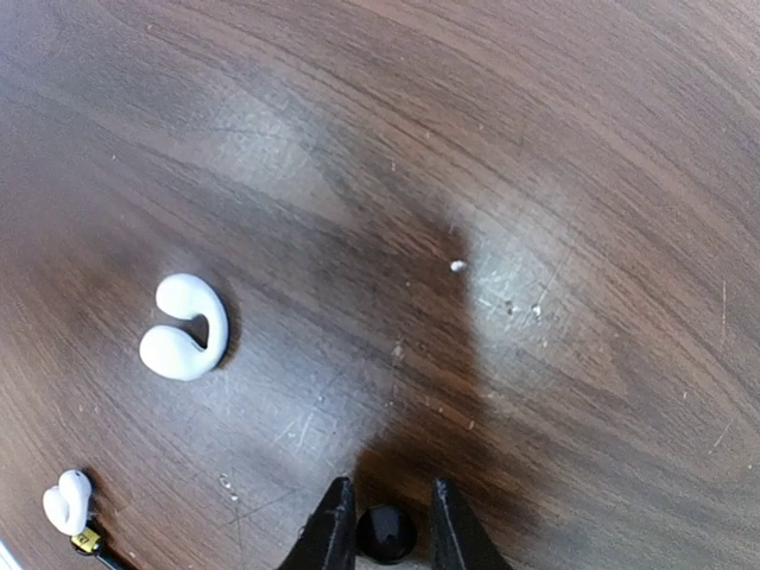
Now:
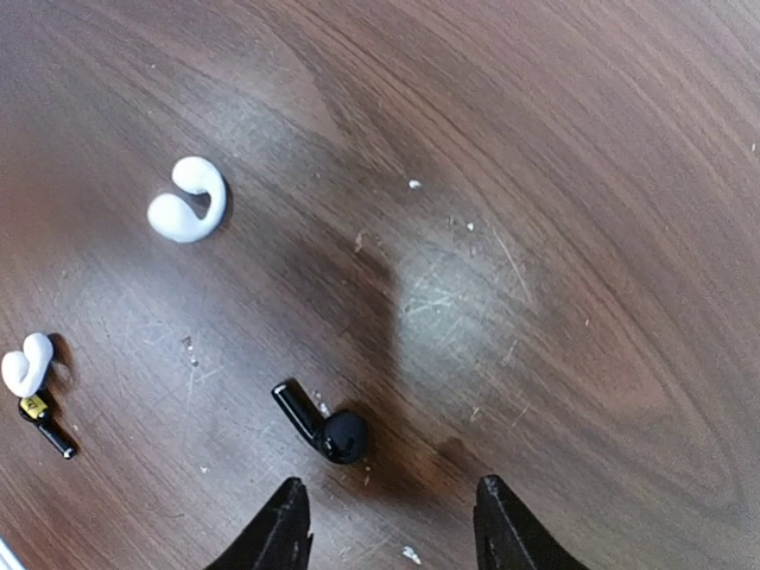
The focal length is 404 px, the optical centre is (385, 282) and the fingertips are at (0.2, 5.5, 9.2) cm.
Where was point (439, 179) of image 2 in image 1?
[489, 253]
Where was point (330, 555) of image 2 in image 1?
out of view
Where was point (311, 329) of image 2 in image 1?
[358, 459]
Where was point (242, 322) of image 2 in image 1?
[277, 456]
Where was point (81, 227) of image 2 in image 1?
[85, 358]
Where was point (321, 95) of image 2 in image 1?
[314, 162]
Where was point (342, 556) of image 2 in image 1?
out of view
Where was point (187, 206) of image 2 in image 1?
[184, 335]
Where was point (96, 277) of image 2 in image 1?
[113, 412]
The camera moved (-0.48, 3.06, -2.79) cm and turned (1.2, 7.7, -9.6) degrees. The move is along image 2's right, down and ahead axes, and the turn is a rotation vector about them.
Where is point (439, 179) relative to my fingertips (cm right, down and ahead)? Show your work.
Same point in image 1: (489, 253)
Lens distortion: small
Without the rotation = (489, 253) rotated by (-1.2, -7.7, 9.6) degrees = (435, 275)
Disparity in y = 275 - 179 = 96 px
Pixels from centre = 275 - 282 = -7 px
Depth = (focal length × move down - pixels from centre × move ahead) / disparity = (404 × 3.06 - (-7) × (-2.79)) / 96 = (1236.24 - 19.53) / 96 = 1216.71 / 96 = 12.7 cm
Right of the camera = (x - centre x) × depth / focal length = (439 - 385) × 12.7 / 404 = 1.7 cm
Down from the camera = (y - centre y) × depth / focal length = (179 - 282) × 12.7 / 404 = -3.2 cm
Offset = (right, down, depth) - fingertips = (1.7, -3.2, 12.7) - (0.2, 5.5, 9.2) = (1.5, -8.7, 3.5) cm
Is that point where the fingertips would close? no
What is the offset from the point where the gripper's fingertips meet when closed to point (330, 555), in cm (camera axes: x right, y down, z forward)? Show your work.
Same point in image 1: out of view, so can't triangulate
Depth by eye ≈ 11.7 cm
Right of the camera ≈ -1.9 cm
Down from the camera ≈ 9.5 cm
Offset = (right, down, depth) - fingertips = (-1.9, 9.5, 11.7) - (0.2, 5.5, 9.2) = (-2.1, 4.0, 2.5) cm
Is that point where the fingertips would close? no
